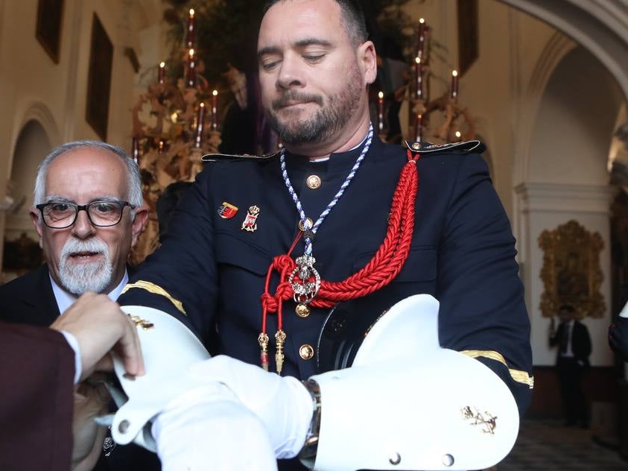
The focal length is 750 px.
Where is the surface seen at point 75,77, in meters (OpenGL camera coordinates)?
(-4.10, 2.73, -12.79)

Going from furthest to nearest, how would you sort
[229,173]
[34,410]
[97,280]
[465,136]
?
[465,136] > [97,280] > [229,173] > [34,410]

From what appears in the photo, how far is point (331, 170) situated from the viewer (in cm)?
162

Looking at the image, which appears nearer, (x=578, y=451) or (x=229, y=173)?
(x=229, y=173)

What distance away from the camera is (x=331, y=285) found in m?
1.42

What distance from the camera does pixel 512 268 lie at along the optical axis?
4.41ft

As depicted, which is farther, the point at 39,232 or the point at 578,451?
the point at 578,451

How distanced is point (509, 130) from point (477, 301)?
10415mm

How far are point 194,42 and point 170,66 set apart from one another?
159cm

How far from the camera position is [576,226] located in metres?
10.7

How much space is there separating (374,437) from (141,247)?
12.2ft

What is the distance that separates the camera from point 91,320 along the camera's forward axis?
111cm

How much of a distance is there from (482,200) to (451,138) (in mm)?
3216

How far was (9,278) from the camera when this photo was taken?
32.7 ft

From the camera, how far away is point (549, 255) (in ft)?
34.7

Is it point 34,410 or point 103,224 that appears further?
point 103,224

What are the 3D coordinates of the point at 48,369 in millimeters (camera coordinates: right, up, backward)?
(-352, -177, -995)

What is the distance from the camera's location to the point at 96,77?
47.6ft

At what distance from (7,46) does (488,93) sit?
7.27 m

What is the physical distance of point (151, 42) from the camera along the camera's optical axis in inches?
737

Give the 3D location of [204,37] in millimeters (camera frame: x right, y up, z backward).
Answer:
(-956, 1728, -6475)

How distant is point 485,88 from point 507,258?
11427 mm

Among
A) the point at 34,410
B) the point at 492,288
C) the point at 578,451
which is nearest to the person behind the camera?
the point at 34,410
